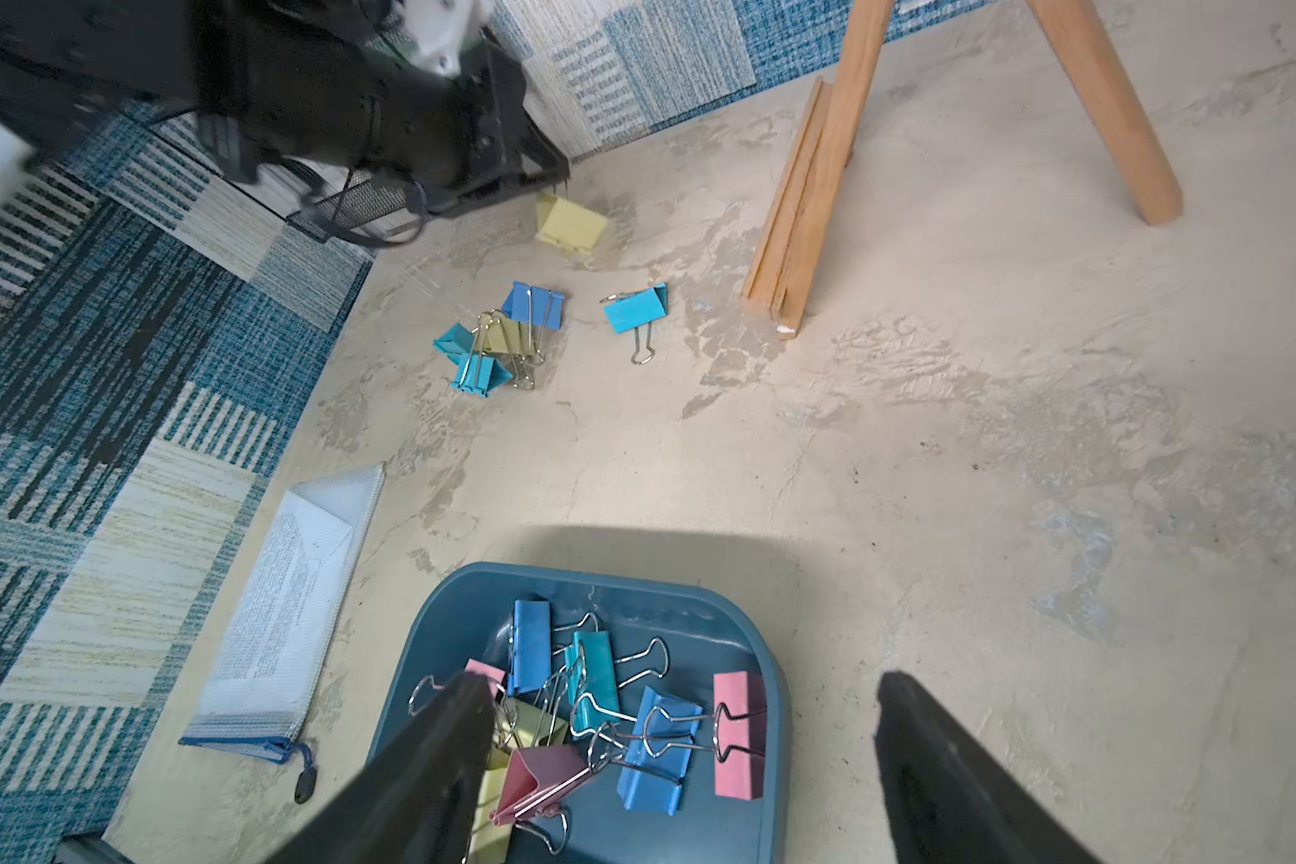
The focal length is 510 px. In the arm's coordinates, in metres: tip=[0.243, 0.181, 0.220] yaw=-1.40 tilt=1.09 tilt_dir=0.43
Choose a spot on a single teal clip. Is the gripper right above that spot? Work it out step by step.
Single teal clip: pixel (636, 311)
Spot straight below the gripper: (868, 747)
Gap right in the image ≈ -0.135 m
Gap up in the image ≈ 0.299 m
Image right, in the arm's axes = (cos(yaw), sin(yaw)) = (cos(-1.40), sin(-1.40)) = (0.170, -0.985)
Image up, in the arm's axes = (-sin(yaw), cos(yaw)) = (0.985, 0.170)
Move = gap right × image right + gap up × image up = -0.135 × (0.170, -0.985) + 0.299 × (0.985, 0.170) = (0.272, 0.184) m
Goal = tip + move = (0.243, 0.181) + (0.272, 0.184) = (0.515, 0.365) m
Distance to move = √(0.272² + 0.184²) = 0.328 m
Lined up (within 0.02 m)? 0.328 ≥ 0.02, so no
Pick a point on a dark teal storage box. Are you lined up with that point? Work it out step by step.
Dark teal storage box: pixel (450, 619)
Spot straight below the gripper: (868, 747)
Gap right in the image ≈ -0.251 m
Gap up in the image ≈ 0.067 m
Image right, in the arm's axes = (cos(yaw), sin(yaw)) = (cos(-1.40), sin(-1.40)) = (0.170, -0.985)
Image up, in the arm's axes = (-sin(yaw), cos(yaw)) = (0.985, 0.170)
Move = gap right × image right + gap up × image up = -0.251 × (0.170, -0.985) + 0.067 × (0.985, 0.170) = (0.023, 0.259) m
Goal = tip + move = (0.243, 0.181) + (0.023, 0.259) = (0.266, 0.440) m
Distance to move = √(0.023² + 0.259²) = 0.260 m
Lined up (within 0.02 m)? 0.260 ≥ 0.02, so no
